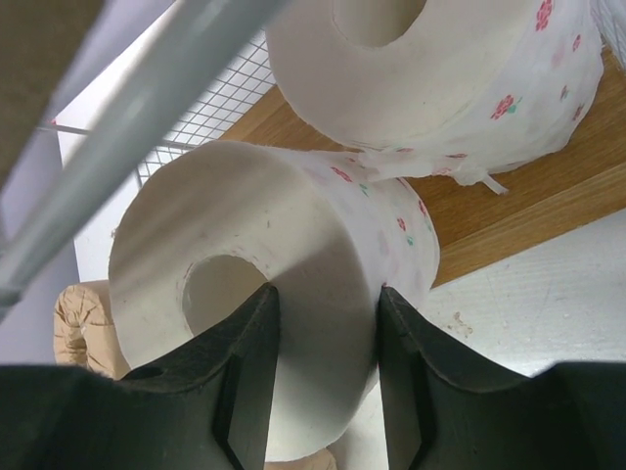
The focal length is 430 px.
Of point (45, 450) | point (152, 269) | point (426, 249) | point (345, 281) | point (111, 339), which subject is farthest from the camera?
point (111, 339)

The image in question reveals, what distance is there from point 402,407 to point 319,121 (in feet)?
0.371

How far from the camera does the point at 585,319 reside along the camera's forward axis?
0.215 meters

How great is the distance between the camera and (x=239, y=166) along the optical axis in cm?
13.3

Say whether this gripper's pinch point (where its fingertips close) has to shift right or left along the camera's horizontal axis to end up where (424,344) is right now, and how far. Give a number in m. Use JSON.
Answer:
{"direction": "right", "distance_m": 0.018}

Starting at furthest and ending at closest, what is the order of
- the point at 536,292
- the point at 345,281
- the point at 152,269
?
1. the point at 536,292
2. the point at 152,269
3. the point at 345,281

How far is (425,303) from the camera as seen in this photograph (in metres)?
0.273

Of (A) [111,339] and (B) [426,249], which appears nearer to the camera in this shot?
(B) [426,249]

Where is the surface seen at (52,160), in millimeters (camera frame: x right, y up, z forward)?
(-389, 112, 651)

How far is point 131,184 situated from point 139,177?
0.078 ft

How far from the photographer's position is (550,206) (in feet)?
0.696

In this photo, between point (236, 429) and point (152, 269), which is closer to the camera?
point (236, 429)

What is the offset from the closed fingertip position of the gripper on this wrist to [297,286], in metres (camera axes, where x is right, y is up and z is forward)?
(-0.009, 0.002, -0.018)

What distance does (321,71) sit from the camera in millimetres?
161

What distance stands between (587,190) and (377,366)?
14.9cm

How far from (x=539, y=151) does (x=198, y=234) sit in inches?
6.46

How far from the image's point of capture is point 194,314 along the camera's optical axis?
15.4 cm

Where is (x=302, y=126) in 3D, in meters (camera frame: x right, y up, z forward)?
(-0.007, 0.081, 0.319)

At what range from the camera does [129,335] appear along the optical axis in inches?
6.48

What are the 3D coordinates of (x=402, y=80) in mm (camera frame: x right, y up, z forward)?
(30, 52, 140)

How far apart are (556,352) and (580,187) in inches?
3.56

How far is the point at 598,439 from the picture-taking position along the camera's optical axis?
0.096 feet

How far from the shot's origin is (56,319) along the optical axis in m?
0.361

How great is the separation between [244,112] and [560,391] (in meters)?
0.370

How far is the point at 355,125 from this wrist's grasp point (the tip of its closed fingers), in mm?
59

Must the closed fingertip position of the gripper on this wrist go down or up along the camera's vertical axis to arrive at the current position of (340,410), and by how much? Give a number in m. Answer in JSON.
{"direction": "down", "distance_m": 0.037}

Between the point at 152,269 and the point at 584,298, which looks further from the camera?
the point at 584,298
